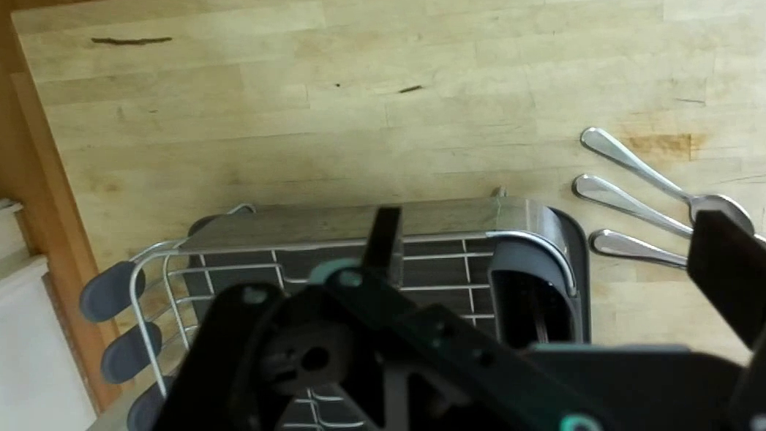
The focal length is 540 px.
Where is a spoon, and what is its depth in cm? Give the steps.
Location: (596, 139)
Edges: (580, 139), (753, 232)
Size in the image = √((753 − 580)² + (232 − 139)²) = 196 px
Real size ≈ 16.5 cm
Depth = focal length × real size ÷ size in the image = 540 × 16.5 ÷ 196 = 45.5 cm
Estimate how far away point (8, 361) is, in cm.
170.7
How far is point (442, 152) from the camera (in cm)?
48.7
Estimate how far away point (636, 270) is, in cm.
49.5
